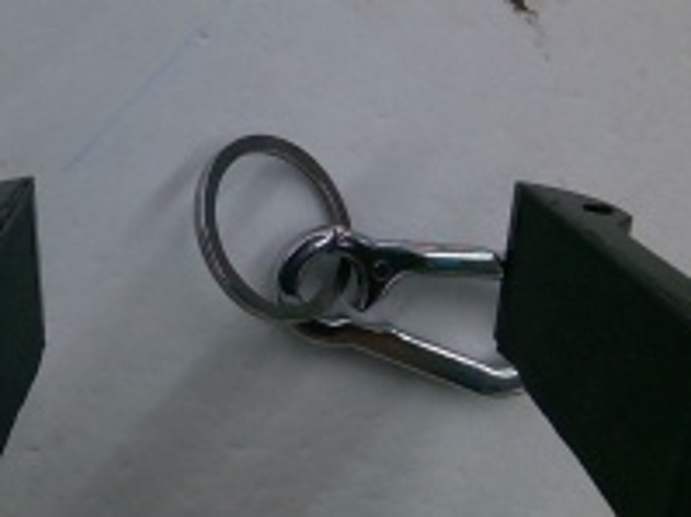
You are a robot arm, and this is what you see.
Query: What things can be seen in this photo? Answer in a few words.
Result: A carabiner clip, a key ring and dark gripper jaws on a pale surface
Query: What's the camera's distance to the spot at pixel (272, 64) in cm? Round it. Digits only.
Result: 13
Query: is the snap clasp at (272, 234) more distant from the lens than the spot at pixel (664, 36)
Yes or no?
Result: no
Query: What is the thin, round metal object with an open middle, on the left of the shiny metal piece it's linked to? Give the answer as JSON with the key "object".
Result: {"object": "key ring"}
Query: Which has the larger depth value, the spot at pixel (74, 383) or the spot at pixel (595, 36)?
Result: spot at pixel (595, 36)
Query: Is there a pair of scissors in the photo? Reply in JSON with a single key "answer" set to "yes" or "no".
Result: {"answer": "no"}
